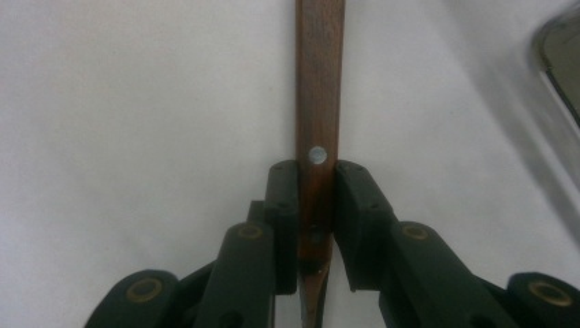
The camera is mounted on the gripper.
farther of pixel (x=141, y=71) and the fork at (x=316, y=103): pixel (x=141, y=71)
pixel (x=100, y=249) distance from lens: 115 mm
direct distance pixel (x=215, y=196)–pixel (x=241, y=123): 29 mm
d(the fork at (x=316, y=103), pixel (x=100, y=249)): 101 mm
sensor-to-pixel (x=268, y=44) distance: 109 mm
range to pixel (x=215, y=196): 114 mm
